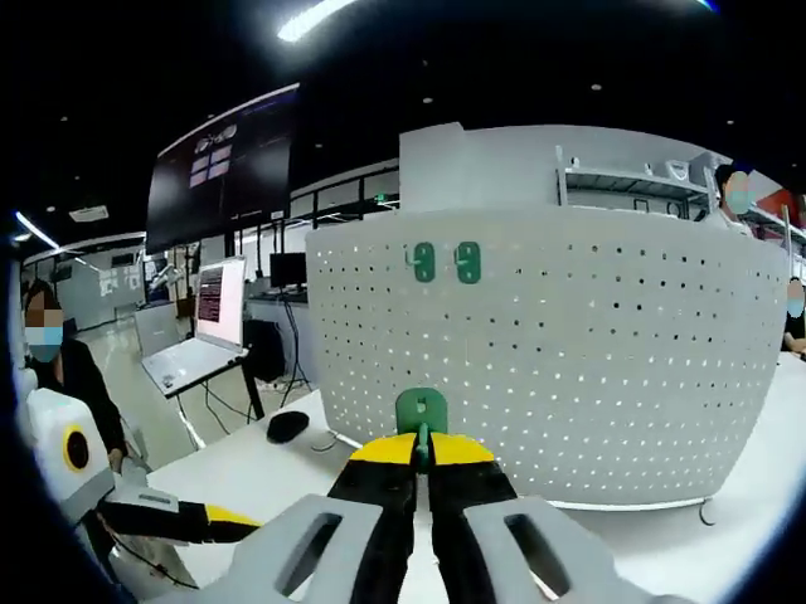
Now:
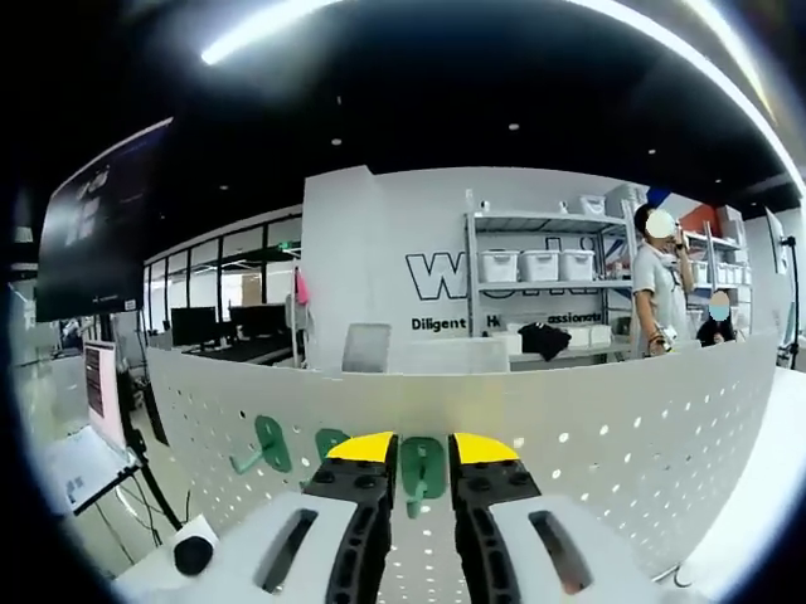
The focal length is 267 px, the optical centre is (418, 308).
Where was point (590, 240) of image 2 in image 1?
[676, 207]
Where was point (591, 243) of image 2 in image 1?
[677, 210]
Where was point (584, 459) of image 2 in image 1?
[609, 268]
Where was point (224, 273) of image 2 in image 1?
[320, 226]
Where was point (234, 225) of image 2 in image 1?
[329, 180]
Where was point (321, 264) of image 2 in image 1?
[419, 214]
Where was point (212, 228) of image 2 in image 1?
[307, 183]
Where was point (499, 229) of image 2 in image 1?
[589, 187]
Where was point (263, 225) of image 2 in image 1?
[359, 179]
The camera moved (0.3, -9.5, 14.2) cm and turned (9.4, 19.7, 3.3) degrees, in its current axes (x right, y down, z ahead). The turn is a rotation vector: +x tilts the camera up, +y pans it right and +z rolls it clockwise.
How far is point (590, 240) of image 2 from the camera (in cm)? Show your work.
Same point in image 1: (676, 207)
Lens distortion: too large to triangulate
Estimated depth ≈ 246.9 cm
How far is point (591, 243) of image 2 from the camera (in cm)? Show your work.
Same point in image 1: (677, 210)
Lens distortion: too large to triangulate
Estimated depth ≈ 247.0 cm
